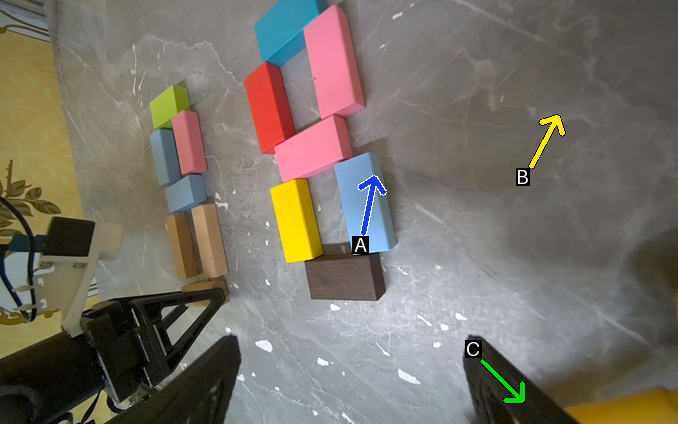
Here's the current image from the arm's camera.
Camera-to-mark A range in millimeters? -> 151mm
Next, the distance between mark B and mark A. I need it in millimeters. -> 94mm
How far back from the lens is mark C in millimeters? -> 65mm
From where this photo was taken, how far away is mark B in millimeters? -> 115mm
